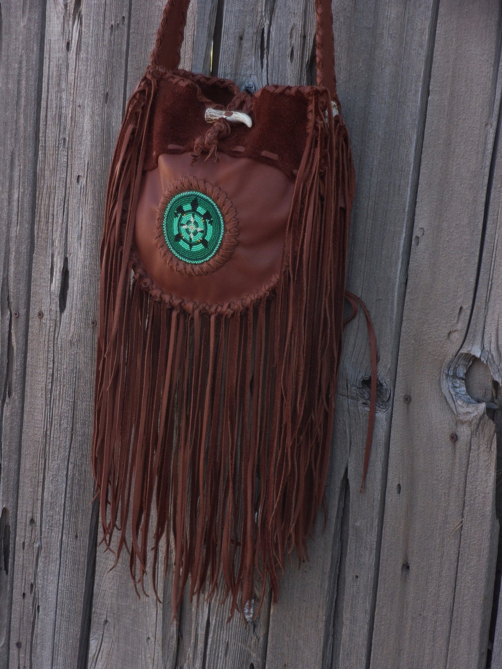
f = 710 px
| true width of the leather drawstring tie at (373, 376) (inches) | 0.2 |
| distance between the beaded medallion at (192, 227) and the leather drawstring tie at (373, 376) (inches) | 10.0 |
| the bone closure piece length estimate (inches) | 1.9 |
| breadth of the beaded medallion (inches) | 2.4 |
